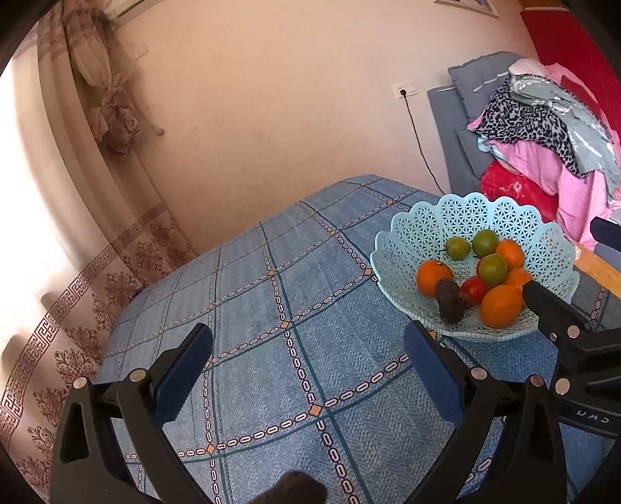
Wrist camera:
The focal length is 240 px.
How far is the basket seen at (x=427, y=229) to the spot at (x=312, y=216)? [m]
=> approx 0.287 meters
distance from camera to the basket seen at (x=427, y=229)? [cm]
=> About 26.8 centimeters from the camera.
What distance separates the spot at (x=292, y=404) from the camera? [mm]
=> The depth is 198 millimeters.
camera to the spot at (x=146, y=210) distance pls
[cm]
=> It's roughly 101.4 centimeters from the lens.
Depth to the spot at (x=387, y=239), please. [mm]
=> Depth: 250 millimeters.
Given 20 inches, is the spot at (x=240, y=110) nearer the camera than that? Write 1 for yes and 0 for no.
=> 0
